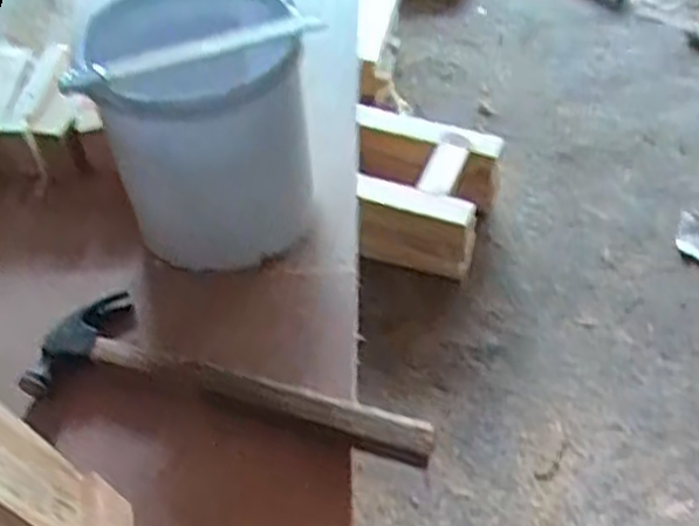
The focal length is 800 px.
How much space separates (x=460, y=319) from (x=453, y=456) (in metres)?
0.293

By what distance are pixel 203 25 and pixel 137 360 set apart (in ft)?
0.970

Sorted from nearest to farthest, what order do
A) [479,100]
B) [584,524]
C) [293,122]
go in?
[293,122] < [584,524] < [479,100]

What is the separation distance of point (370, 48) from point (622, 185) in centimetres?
73.7

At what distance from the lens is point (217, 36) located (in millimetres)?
702

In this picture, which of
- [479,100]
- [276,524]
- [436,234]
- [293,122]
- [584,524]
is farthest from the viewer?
[479,100]

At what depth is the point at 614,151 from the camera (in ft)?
6.202

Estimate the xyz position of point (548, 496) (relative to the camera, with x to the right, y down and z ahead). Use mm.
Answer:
(343, 401, 1361)

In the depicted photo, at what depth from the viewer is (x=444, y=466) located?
140.4 cm

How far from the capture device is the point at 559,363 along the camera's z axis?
1.531m

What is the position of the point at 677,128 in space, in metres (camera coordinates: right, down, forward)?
(0.815, -0.335, 1.987)

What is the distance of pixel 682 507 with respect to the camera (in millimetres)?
1321

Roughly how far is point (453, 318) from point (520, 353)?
148 mm

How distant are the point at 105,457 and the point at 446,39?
1875 millimetres

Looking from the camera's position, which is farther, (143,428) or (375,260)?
(375,260)

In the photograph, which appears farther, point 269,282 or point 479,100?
point 479,100

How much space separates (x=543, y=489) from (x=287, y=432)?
0.907 m

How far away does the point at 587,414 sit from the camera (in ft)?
4.762

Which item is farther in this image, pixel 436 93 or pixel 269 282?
pixel 436 93

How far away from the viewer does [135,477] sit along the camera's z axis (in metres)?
0.589

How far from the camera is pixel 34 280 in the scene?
0.718 metres

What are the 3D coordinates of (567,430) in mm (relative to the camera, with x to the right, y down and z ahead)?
(392, 302, 1427)

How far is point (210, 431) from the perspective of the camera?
60.5 cm
